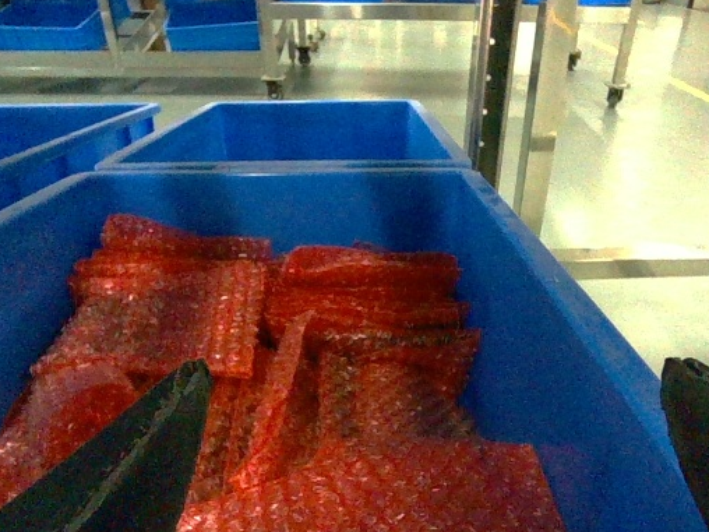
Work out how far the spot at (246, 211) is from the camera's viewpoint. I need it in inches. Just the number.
19.5
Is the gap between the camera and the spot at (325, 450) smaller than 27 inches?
yes
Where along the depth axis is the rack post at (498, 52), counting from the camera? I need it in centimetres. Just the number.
71.0
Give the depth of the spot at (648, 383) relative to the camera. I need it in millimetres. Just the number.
191
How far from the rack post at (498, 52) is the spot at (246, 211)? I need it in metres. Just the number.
0.422
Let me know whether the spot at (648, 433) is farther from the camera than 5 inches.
yes
